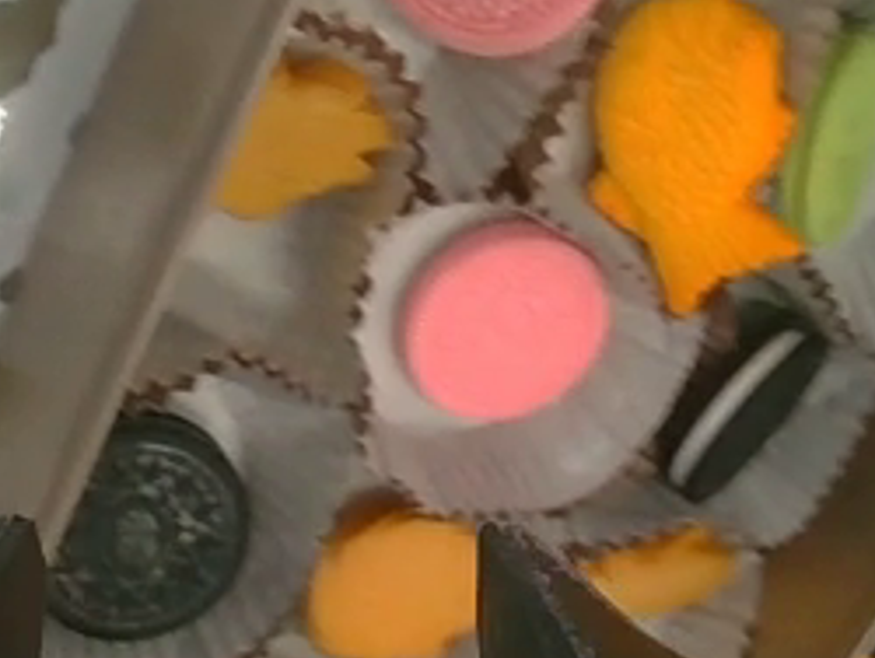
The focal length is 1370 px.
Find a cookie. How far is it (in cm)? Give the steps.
Pixel: (505, 323)
Edge pixels: (429, 396), (575, 250)
Apparent size = √((575 − 429)² + (396 − 250)²) = 206 px
True size ≈ 4.2 cm
Distance from the camera = focal length × true size / apparent size = 1370 × 4.2 / 206 = 27.9 cm
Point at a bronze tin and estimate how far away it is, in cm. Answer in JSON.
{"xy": [106, 190], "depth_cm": 22.0}
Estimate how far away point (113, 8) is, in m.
0.23
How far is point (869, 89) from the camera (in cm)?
27.0
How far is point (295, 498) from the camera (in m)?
0.28
